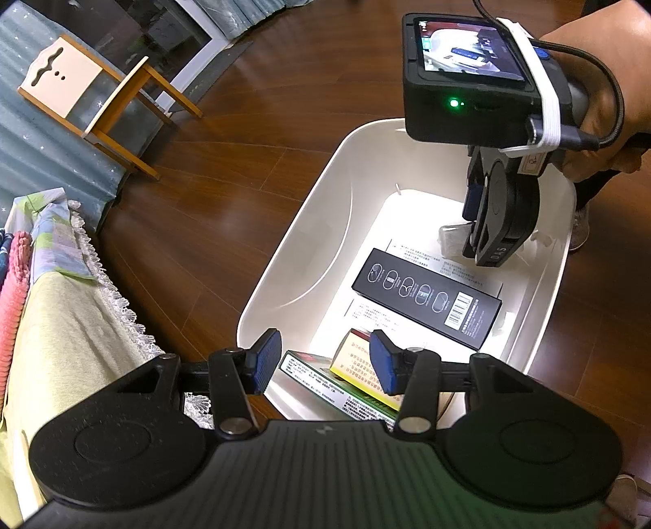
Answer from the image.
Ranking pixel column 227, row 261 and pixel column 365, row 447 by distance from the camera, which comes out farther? pixel column 227, row 261
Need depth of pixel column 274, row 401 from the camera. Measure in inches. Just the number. 8.8
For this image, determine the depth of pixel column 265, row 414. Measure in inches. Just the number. 20.7
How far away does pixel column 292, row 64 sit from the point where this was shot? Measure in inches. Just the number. 39.9
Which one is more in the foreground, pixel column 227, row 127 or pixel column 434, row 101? pixel column 434, row 101
